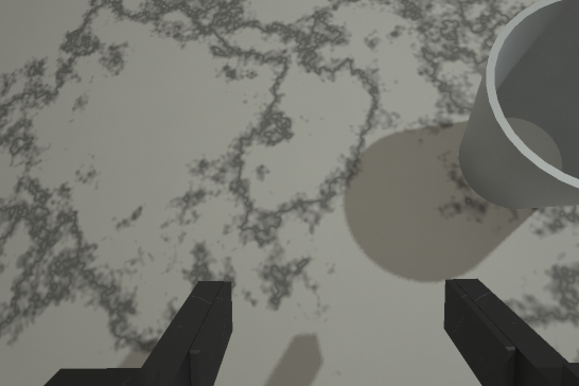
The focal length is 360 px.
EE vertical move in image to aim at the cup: up
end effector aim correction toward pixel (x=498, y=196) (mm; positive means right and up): (90, 18)
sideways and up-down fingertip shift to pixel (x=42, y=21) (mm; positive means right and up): (-234, 141)
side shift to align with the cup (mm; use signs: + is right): 128
